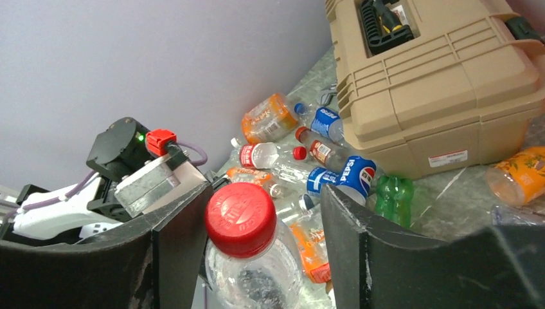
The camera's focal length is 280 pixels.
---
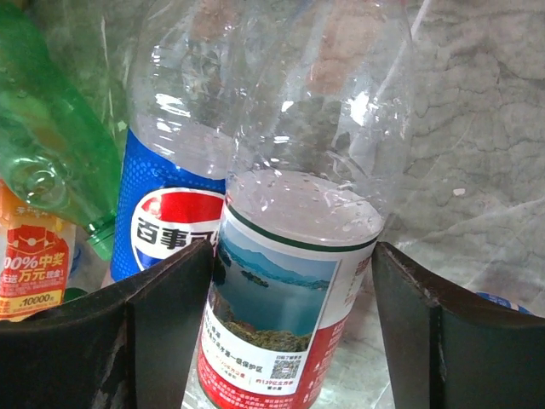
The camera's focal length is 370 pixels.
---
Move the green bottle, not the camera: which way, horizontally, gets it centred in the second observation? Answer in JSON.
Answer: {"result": "right"}
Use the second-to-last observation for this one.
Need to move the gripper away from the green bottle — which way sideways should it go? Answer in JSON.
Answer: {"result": "left"}
